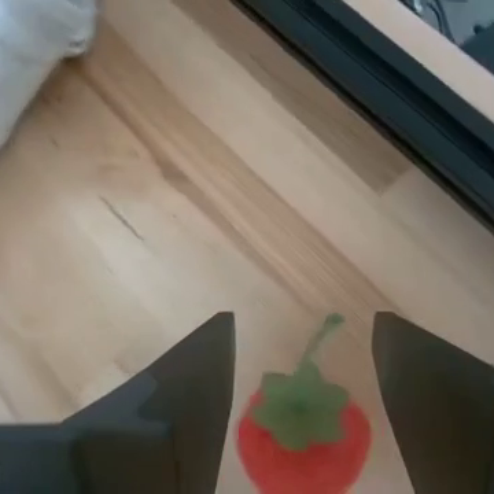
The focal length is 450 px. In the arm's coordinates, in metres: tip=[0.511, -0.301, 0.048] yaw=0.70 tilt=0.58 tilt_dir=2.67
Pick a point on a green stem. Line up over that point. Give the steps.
Green stem: pixel (305, 427)
Going straight down, the gripper lands at: (332, 323)
Gap right in the picture ≈ -0.004 m
Gap up in the picture ≈ -0.027 m
Picture right, in the arm's axes = (cos(yaw), sin(yaw)) = (cos(0.70), sin(0.70)) = (0.765, 0.644)
Picture up, in the arm's axes = (-sin(yaw), cos(yaw)) = (-0.644, 0.765)
Move = gap right × picture right + gap up × picture up = -0.004 × (0.765, 0.644) + (-0.027) × (-0.644, 0.765) = (0.014, -0.023) m
Goal = tip + move = (0.511, -0.301) + (0.014, -0.023) = (0.525, -0.324) m
Length of the move = √(0.014² + (-0.023)²) = 0.027 m
Lined up before moving (within 0.02 m)? 0.027 ≥ 0.02, so no
